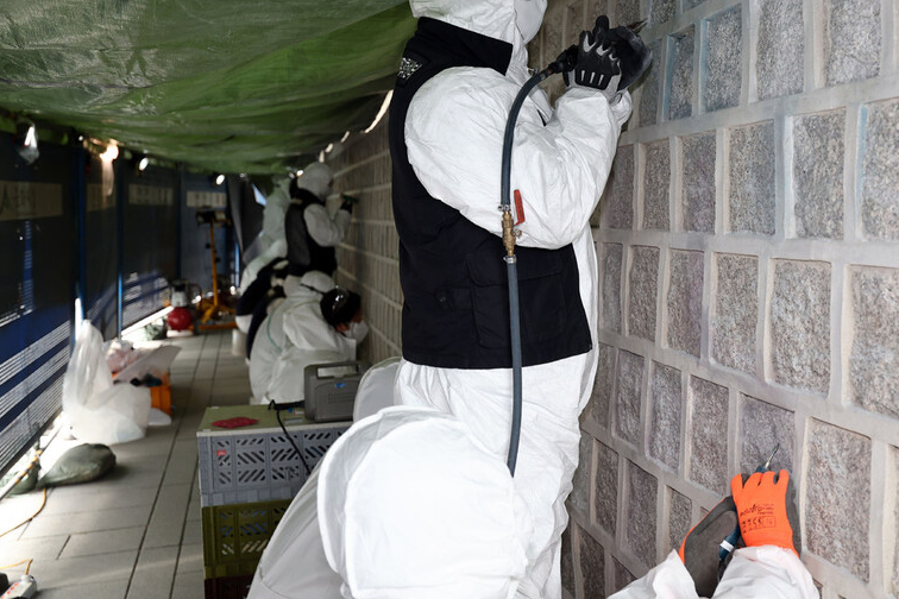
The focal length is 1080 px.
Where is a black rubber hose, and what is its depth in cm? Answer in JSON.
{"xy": [514, 264], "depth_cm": 187.0}
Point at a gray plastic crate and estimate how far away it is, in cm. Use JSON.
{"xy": [259, 462], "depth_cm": 276.0}
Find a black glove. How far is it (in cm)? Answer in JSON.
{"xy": [709, 547], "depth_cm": 162.0}
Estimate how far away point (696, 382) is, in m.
1.87
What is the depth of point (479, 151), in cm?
183.1
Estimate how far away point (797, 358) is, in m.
1.60
